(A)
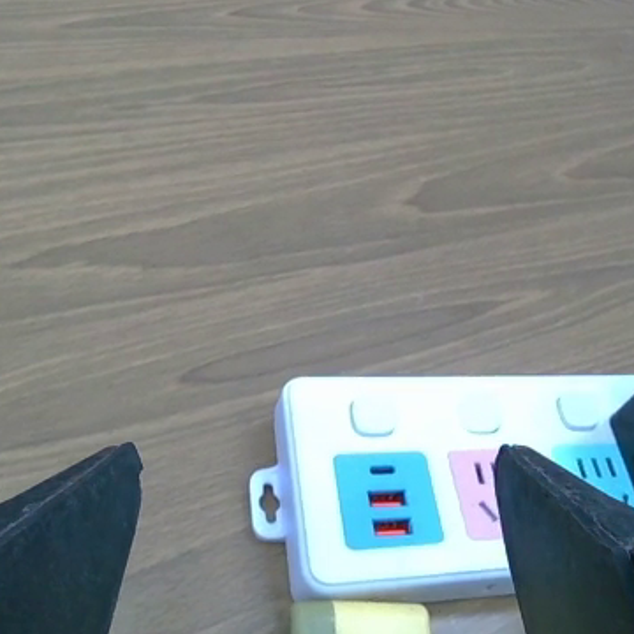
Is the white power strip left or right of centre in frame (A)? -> right
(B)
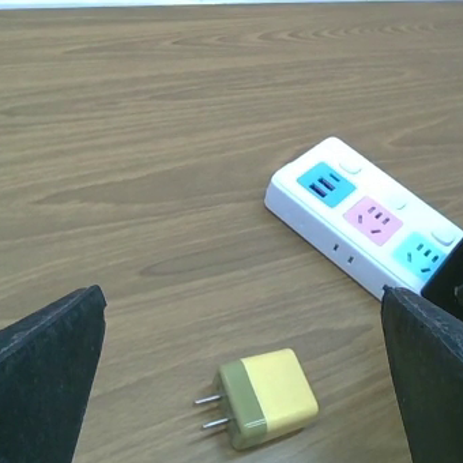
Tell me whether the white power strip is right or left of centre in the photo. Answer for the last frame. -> right
